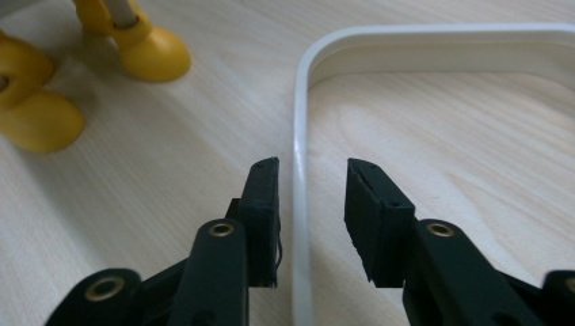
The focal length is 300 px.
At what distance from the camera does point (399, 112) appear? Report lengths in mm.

169 mm

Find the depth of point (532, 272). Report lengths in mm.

123 mm

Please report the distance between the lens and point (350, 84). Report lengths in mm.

181 mm

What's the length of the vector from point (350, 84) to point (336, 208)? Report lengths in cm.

8.2 cm

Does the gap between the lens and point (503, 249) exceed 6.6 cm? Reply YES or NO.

YES

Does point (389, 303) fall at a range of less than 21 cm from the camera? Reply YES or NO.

YES

